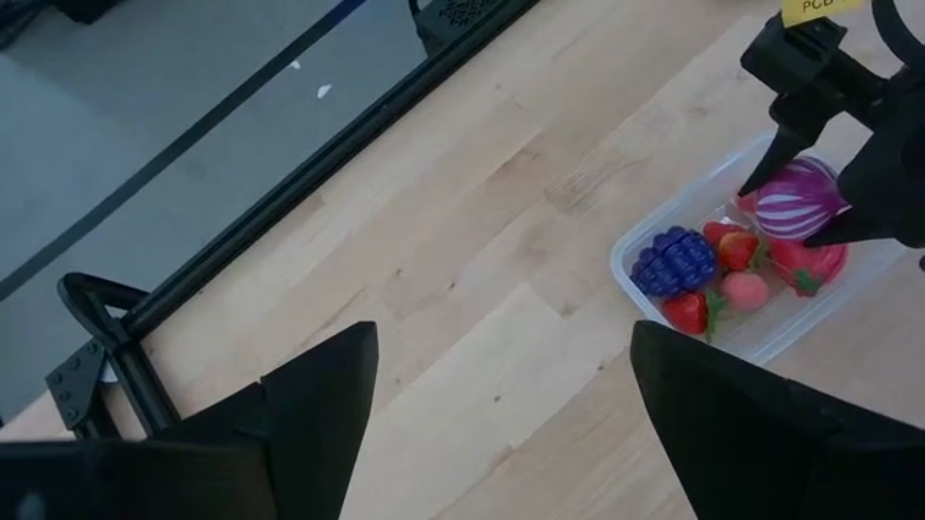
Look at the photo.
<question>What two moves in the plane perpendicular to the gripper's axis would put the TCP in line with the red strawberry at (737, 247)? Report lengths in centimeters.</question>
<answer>right: 18.2 centimeters, then down: 4.7 centimeters</answer>
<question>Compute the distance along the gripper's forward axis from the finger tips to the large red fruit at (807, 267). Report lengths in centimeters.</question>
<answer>roughly 20.3 centimeters</answer>
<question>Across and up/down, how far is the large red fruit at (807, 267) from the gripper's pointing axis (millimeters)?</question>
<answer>right: 223 millimeters, then down: 56 millimeters</answer>
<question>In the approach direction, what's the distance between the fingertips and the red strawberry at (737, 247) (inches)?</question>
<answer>roughly 8.6 inches</answer>
